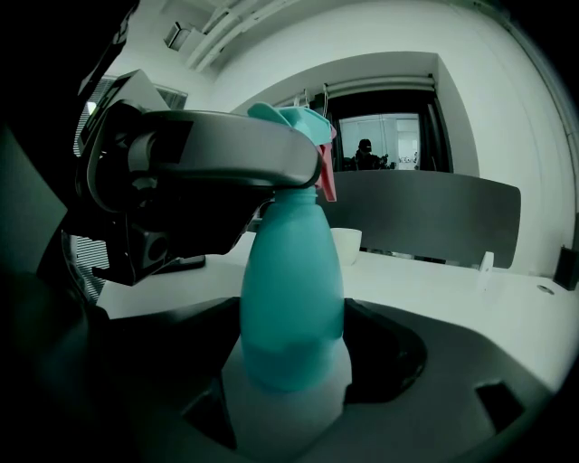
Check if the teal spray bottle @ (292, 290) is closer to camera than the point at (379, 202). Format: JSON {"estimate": true}
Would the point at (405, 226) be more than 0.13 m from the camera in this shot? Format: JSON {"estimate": true}
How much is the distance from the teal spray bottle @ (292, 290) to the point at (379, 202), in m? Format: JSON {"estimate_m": 0.396}
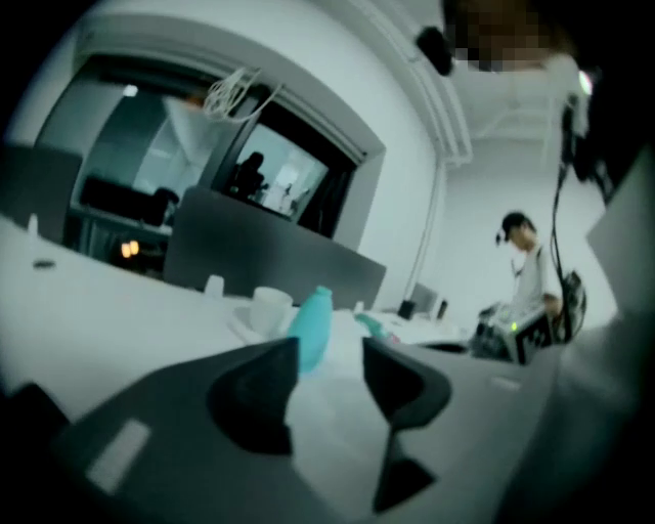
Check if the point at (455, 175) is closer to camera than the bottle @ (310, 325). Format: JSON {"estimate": false}
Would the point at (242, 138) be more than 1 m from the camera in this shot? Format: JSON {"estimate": false}
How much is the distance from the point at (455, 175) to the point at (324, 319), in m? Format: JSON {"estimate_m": 2.688}
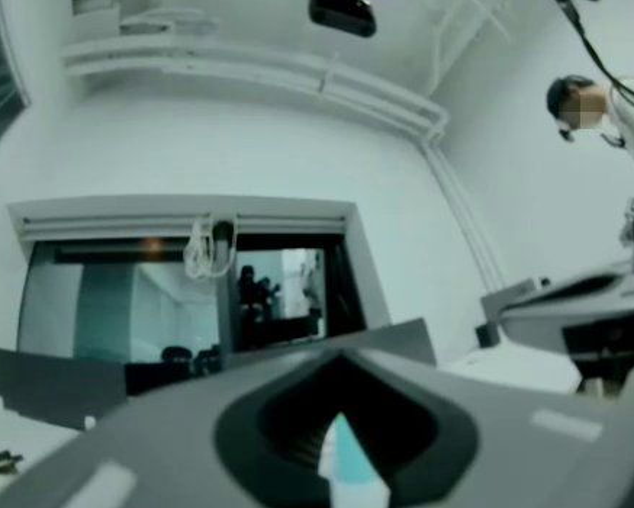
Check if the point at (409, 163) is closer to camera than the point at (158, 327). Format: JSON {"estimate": false}
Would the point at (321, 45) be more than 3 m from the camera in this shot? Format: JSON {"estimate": false}
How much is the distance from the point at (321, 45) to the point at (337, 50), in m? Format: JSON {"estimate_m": 0.172}
